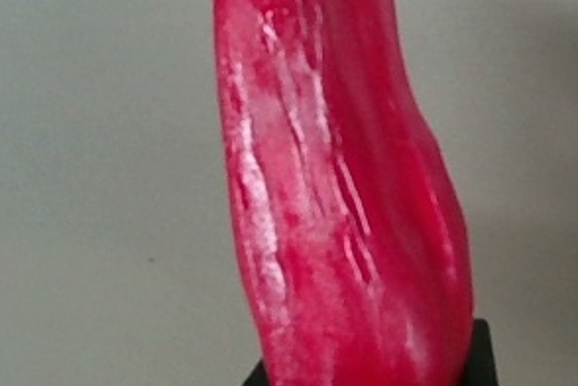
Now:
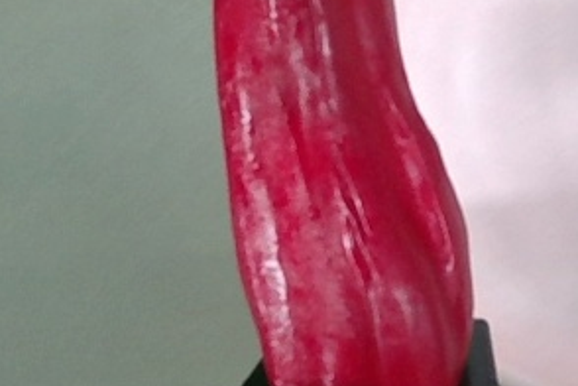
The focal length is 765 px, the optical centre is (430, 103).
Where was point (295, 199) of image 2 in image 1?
moved
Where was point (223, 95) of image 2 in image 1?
moved
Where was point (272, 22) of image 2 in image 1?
moved
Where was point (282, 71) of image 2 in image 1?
moved
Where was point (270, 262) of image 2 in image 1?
moved
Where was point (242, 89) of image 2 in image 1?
moved
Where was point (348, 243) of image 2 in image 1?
moved
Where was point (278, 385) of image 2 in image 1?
on the gripper
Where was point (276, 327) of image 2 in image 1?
moved
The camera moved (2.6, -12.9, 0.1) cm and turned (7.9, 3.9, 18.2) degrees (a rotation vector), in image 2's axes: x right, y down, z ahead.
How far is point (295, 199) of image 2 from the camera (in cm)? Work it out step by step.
Same point in image 1: it moved, so can't triangulate
Depth: about 11.2 cm
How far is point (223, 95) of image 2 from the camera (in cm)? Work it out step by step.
Same point in image 1: it moved, so can't triangulate
Depth: about 11.3 cm
